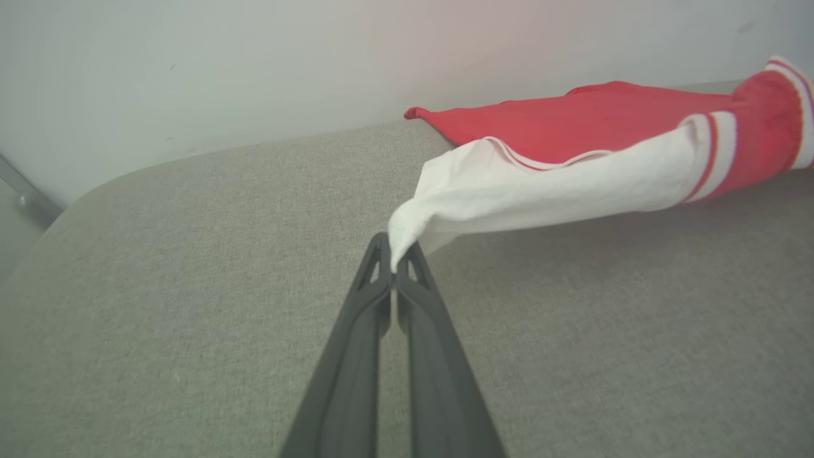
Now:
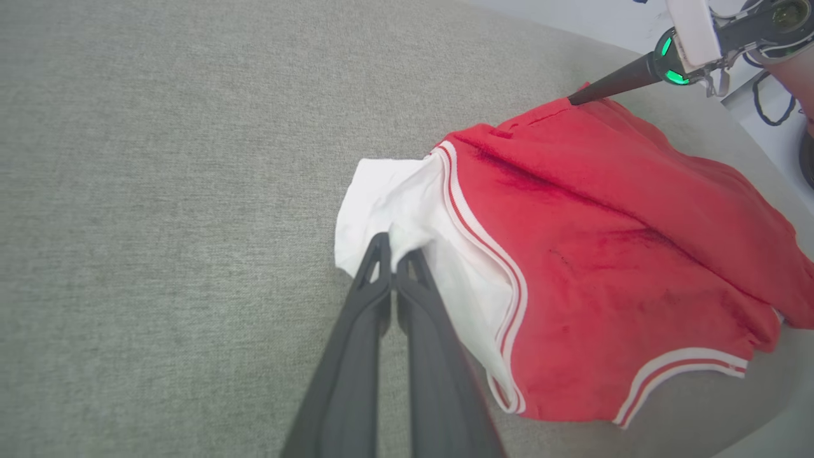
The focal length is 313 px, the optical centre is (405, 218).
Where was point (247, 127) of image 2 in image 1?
hidden
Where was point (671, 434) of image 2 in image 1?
out of view
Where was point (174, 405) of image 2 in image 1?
out of view
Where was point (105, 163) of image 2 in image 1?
hidden
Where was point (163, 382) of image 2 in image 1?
out of view
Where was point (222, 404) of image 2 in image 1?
out of view
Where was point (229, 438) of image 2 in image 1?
out of view
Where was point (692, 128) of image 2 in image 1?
out of view
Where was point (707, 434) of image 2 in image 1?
out of view
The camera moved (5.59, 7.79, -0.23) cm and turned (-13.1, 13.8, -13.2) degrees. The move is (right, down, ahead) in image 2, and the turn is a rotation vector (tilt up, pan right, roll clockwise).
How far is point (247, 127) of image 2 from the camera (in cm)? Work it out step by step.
Same point in image 1: hidden, so can't triangulate
Depth by eye ≈ 18.8 cm
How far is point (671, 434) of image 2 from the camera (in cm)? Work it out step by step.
Same point in image 1: out of view, so can't triangulate
Depth by eye ≈ 19.6 cm
